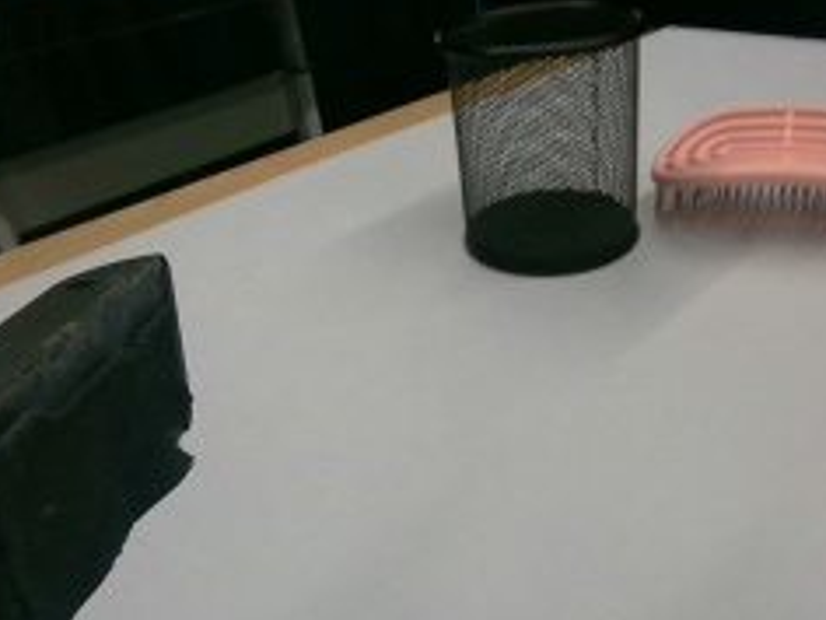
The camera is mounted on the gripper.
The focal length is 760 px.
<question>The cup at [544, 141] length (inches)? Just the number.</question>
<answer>5.0</answer>
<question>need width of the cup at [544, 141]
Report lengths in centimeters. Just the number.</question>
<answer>7.5</answer>
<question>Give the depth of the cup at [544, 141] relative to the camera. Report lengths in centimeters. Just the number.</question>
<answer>30.3</answer>
